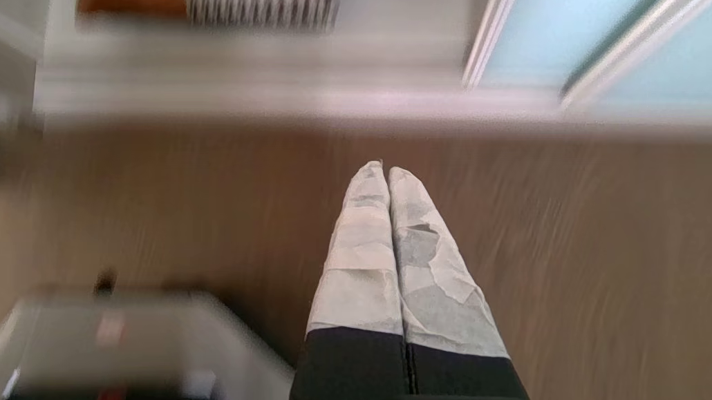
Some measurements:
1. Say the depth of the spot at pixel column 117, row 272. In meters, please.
Approx. 0.77 m
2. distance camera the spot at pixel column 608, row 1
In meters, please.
Approx. 0.44 m
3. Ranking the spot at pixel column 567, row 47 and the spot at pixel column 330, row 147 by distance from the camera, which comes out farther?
The spot at pixel column 330, row 147
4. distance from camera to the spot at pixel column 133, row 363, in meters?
Approx. 0.51 m
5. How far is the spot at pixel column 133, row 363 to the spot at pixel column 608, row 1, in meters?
Approx. 0.64 m
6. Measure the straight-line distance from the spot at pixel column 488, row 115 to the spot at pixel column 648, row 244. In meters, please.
Approx. 0.34 m
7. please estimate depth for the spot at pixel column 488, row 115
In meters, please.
Approx. 0.69 m
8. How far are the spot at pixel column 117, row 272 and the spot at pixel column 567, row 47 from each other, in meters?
Approx. 0.77 m
